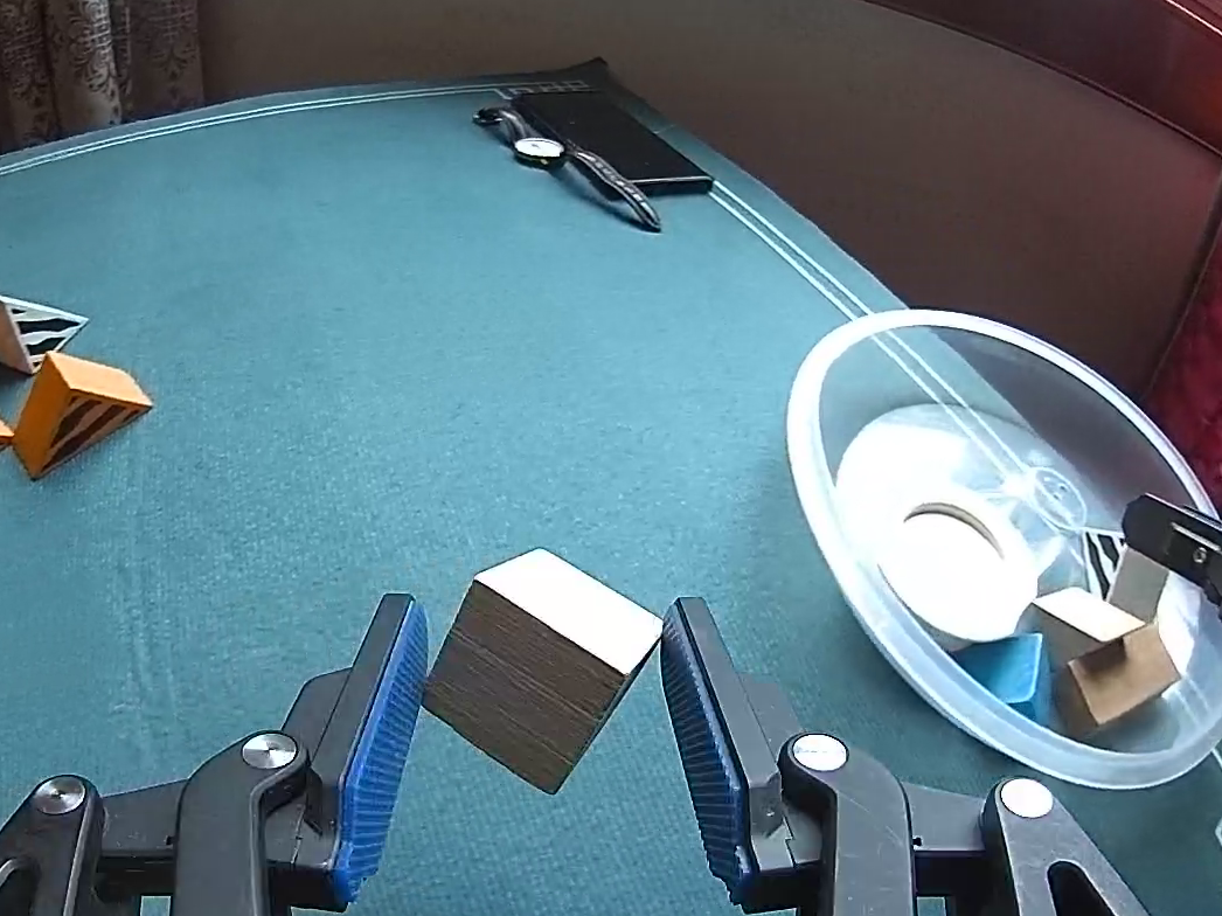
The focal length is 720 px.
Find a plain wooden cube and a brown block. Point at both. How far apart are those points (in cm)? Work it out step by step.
Plain wooden cube: at (547, 649), depth ≈ 10.9 cm
Brown block: at (80, 401), depth ≈ 22.4 cm
Offset in the image plane ≈ 17.4 cm
Depth offset = 22.4 − 10.9 = 11.5 cm
Straight-line distance = √(offset in the image plane² + depth offset²) = √(17.4² + 11.5²) = 20.9 cm
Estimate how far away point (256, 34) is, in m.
0.643
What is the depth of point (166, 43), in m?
0.619
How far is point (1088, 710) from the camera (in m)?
0.172
